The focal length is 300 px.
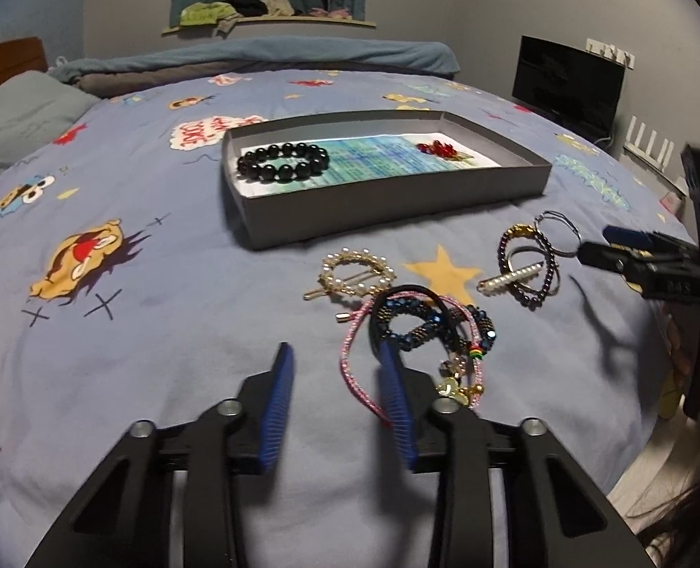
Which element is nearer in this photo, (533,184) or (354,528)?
(354,528)

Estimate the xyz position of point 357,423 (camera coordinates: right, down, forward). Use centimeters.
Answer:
(0.3, 5.7, 11.4)

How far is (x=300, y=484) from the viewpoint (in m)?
0.095

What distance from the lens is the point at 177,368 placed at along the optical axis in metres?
0.113

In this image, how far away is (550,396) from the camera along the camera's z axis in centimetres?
12.7

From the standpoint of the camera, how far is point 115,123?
0.407 meters

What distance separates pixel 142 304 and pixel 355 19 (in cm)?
259.5

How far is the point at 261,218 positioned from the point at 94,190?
239 mm

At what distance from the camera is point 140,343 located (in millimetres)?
117

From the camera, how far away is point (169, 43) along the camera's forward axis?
132.0cm

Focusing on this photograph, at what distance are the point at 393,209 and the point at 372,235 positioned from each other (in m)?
0.023

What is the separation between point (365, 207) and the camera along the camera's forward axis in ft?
0.606

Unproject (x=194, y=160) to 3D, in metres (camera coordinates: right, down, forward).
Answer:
(-0.164, -0.131, 0.272)

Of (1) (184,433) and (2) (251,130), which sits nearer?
(1) (184,433)

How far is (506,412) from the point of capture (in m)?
0.121

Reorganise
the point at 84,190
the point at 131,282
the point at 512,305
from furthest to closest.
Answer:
1. the point at 84,190
2. the point at 512,305
3. the point at 131,282

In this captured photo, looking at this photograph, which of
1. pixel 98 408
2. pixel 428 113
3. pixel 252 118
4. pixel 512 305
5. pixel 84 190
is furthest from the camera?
pixel 252 118

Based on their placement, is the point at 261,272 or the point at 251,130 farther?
the point at 251,130

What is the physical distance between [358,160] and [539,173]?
0.599ft

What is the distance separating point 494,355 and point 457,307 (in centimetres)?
3.3

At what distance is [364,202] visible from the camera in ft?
0.596

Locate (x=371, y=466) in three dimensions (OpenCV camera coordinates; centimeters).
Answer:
(0.9, 7.2, 10.3)

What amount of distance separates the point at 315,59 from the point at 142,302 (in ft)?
3.955
